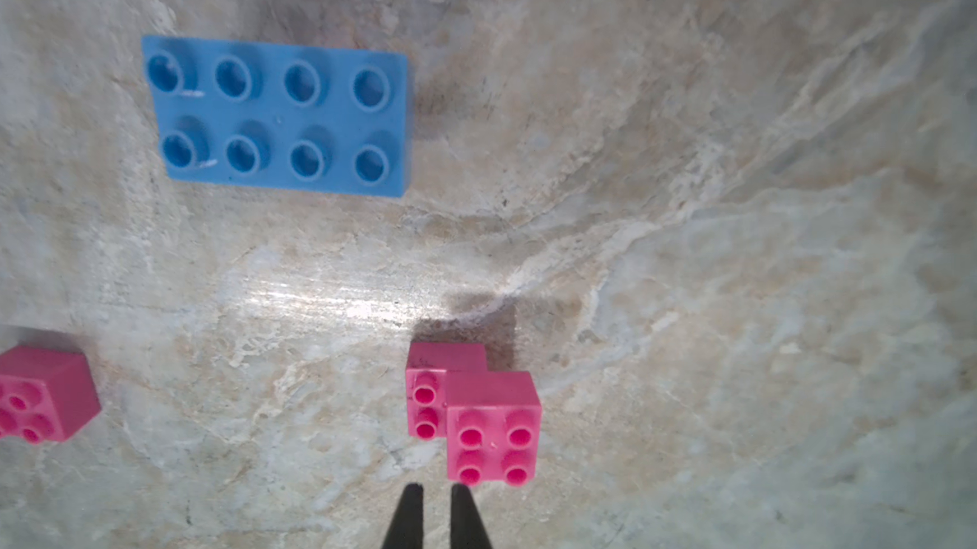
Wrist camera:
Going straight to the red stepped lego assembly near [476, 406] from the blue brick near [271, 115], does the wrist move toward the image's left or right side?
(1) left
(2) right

(2)

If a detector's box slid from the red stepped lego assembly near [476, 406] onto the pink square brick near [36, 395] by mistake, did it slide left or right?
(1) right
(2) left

(2)

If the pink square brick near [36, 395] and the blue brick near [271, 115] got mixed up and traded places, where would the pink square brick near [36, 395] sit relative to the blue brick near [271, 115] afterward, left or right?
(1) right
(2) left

(1)

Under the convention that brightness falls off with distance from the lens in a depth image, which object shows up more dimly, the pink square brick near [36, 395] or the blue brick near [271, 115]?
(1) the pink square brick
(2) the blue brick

(1)

